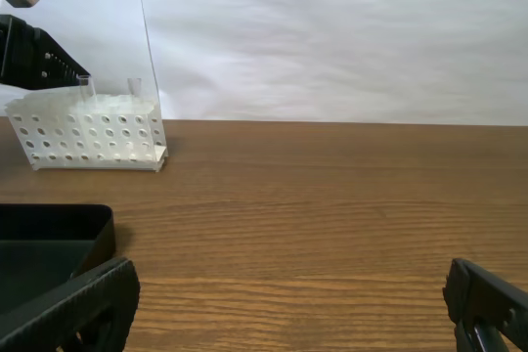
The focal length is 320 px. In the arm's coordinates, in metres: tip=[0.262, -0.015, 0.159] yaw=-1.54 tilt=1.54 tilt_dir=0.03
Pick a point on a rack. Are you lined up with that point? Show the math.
Rack: at (88, 138)
Where the gripper would land, going straight down: below the picture
Error right in the picture: about -0.273 m
Error up in the picture: about 0.321 m
Picture right, in the arm's axes = (cos(yaw), sin(yaw)) = (cos(-1.54), sin(-1.54)) = (0.031, -1.000)
Picture up, in the arm's axes = (-sin(yaw), cos(yaw)) = (1.000, 0.031)
Move = error right * picture right + error up * picture up = -0.273 * (0.031, -1.000) + 0.321 * (1.000, 0.031) = (0.313, 0.283) m
Goal = tip + move = (0.262, -0.015) + (0.313, 0.283) = (0.575, 0.268) m
Distance to move = sqrt(0.313^2 + 0.283^2) = 0.422 m
Lined up (within 0.02 m)? 0.422 >= 0.02, so no
